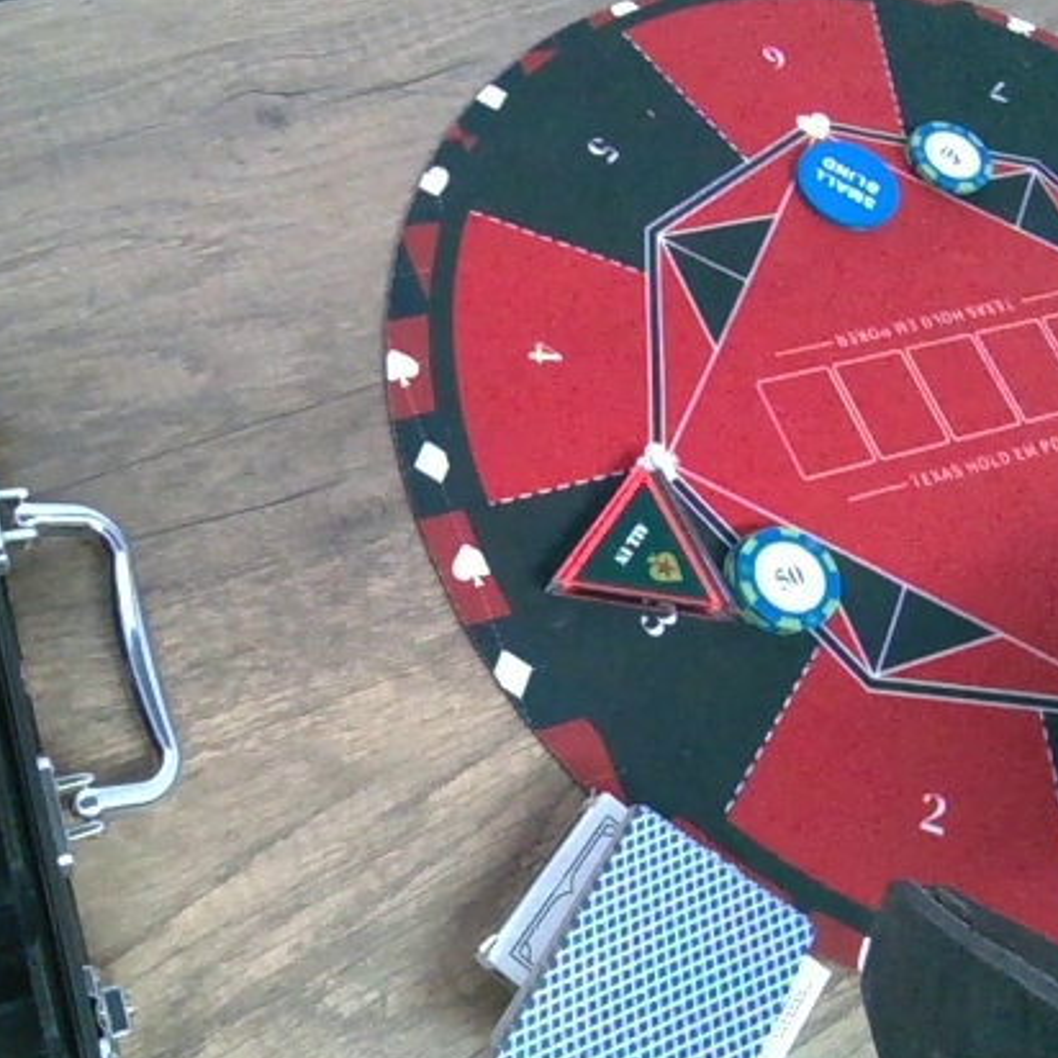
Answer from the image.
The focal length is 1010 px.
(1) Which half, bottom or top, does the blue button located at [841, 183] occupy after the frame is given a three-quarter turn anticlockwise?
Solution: Bottom
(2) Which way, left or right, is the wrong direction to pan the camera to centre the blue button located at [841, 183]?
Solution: Left
